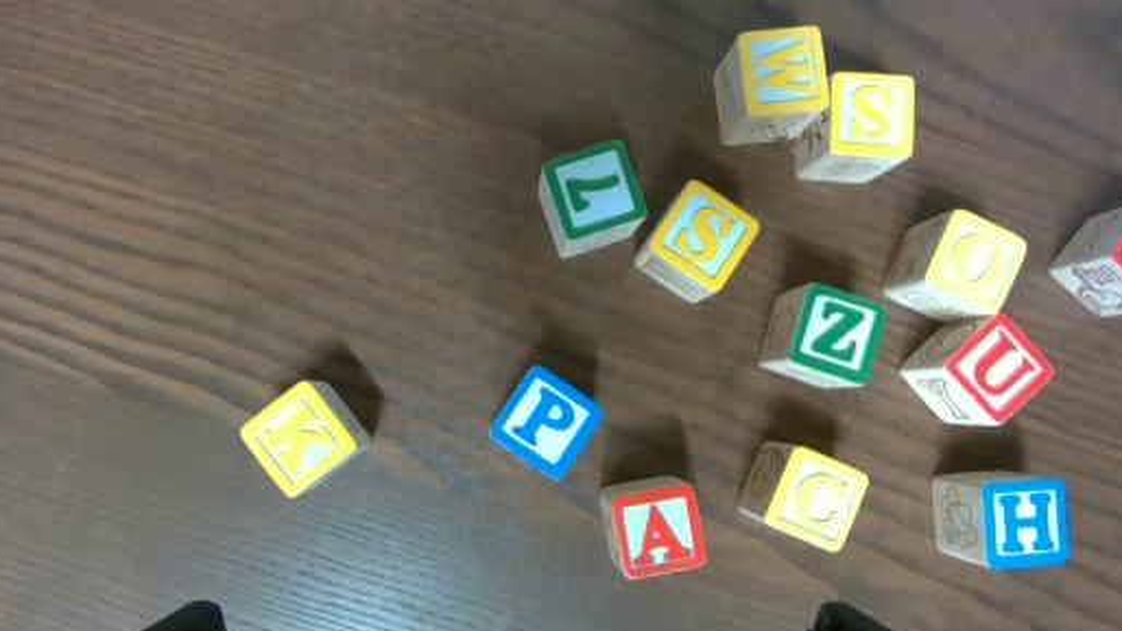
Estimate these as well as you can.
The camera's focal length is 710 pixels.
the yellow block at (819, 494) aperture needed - 0.029 m
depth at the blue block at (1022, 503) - 0.249 m
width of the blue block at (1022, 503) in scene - 0.030 m
